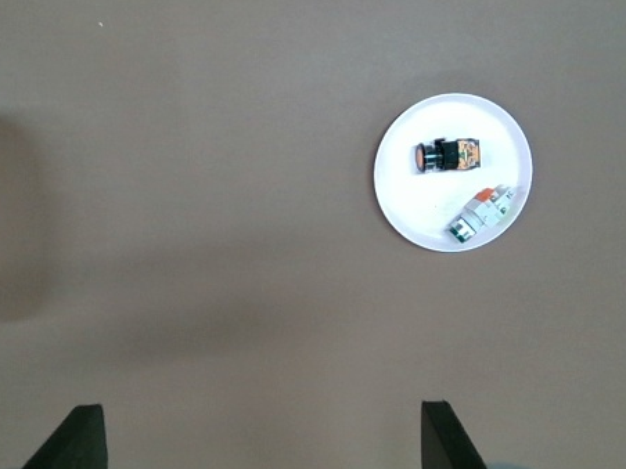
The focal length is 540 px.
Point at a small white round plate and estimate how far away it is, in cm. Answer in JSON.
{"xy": [420, 202], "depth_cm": 64.0}
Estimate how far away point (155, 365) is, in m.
0.673
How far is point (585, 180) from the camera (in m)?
0.639
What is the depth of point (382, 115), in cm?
63.0
